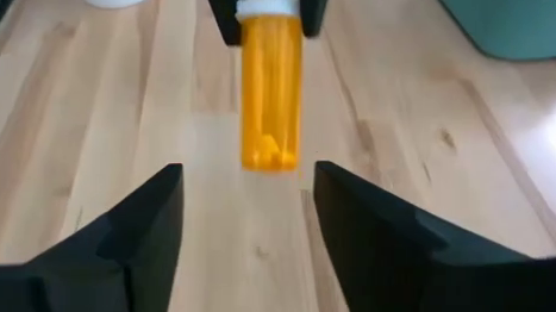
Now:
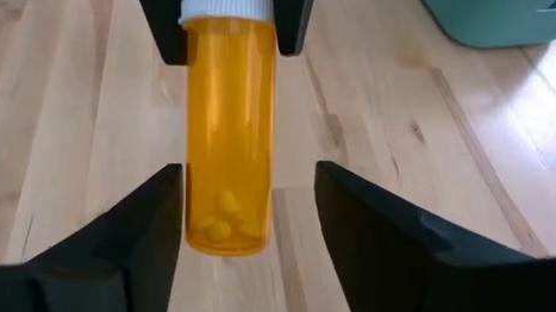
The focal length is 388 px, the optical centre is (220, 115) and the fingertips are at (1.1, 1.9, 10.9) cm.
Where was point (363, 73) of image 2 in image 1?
[393, 84]
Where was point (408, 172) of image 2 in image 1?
[439, 177]
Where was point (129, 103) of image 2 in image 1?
[169, 108]
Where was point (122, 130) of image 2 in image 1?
[162, 133]
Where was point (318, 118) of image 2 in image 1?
[348, 124]
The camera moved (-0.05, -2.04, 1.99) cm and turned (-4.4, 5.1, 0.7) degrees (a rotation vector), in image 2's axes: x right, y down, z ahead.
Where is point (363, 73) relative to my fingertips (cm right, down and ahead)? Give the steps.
Same point in image 1: (393, 84)
Lens distortion: small
Without the rotation = (393, 84) rotated by (4.4, -5.1, -0.7) degrees = (354, 53)
Shift in y = 53 - 73 = -20 px
Pixels from centre = 53 - 115 = -62 px
Depth = (focal length * move down - pixels from centre * move ahead) / shift = (388 * (-2.04) - (-62) * 1.99) / (-20) = (-791.52 - (-123.38)) / (-20) = -668.14 / (-20) = 33.4 cm
Right of the camera = (x - centre x) * depth / focal length = (363 - 220) * 33.4 / 388 = 12.3 cm
Down from the camera = (y - centre y) * depth / focal length = (73 - 115) * 33.4 / 388 = -3.6 cm
Offset = (right, down, depth) - fingertips = (12.3, -3.6, 33.4) - (1.1, 1.9, 10.9) = (11.2, -5.5, 22.5) cm
Between the fingers? no
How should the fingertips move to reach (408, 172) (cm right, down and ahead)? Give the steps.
Same point in image 1: (439, 177)
Lens distortion: small
Without the rotation = (439, 177) rotated by (4.4, -5.1, -0.7) degrees = (394, 142)
Shift in y = 142 - 172 = -30 px
Pixels from centre = 142 - 115 = 27 px
Depth = (focal length * move down - pixels from centre * move ahead) / shift = (388 * (-2.04) - 27 * 1.99) / (-30) = (-791.52 - 53.73) / (-30) = -845.25 / (-30) = 28.2 cm
Right of the camera = (x - centre x) * depth / focal length = (408 - 220) * 28.2 / 388 = 13.7 cm
Down from the camera = (y - centre y) * depth / focal length = (172 - 115) * 28.2 / 388 = 4.1 cm
Offset = (right, down, depth) - fingertips = (13.7, 4.1, 28.2) - (1.1, 1.9, 10.9) = (12.6, 2.2, 17.3) cm
Between the fingers? no
